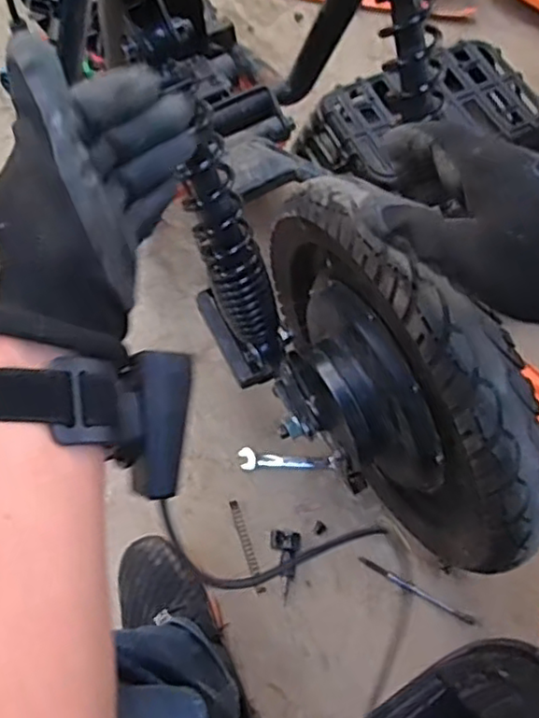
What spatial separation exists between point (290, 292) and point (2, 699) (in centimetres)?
54.8

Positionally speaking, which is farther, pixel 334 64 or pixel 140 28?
pixel 334 64

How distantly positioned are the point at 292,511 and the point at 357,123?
1.638 feet

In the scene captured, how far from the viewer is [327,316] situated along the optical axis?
0.596 meters

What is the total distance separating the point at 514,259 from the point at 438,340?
0.122 meters

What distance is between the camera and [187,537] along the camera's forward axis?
74.3cm

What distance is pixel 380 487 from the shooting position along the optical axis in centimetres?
71.8

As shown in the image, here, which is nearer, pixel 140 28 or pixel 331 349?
pixel 140 28

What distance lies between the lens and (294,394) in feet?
1.939

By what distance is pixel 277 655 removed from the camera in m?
0.700

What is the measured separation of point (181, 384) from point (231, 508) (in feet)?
1.576

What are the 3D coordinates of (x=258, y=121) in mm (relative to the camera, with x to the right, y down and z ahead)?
(-13, -260, 706)

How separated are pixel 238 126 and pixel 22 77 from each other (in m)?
0.467

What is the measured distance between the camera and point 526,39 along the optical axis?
3.399 ft

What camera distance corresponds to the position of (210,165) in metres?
0.470

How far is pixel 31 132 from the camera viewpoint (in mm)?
256

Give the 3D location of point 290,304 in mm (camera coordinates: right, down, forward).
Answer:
(23, -61, 718)

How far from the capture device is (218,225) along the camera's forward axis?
1.628ft

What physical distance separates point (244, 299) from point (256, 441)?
30.0cm

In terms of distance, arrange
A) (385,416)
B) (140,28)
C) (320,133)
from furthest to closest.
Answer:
(320,133), (385,416), (140,28)

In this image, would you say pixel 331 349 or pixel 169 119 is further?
pixel 331 349

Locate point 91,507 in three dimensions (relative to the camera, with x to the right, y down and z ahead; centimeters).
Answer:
(-7.0, 5.9, 24.7)

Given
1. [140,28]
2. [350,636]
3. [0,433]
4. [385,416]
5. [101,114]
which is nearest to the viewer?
[0,433]
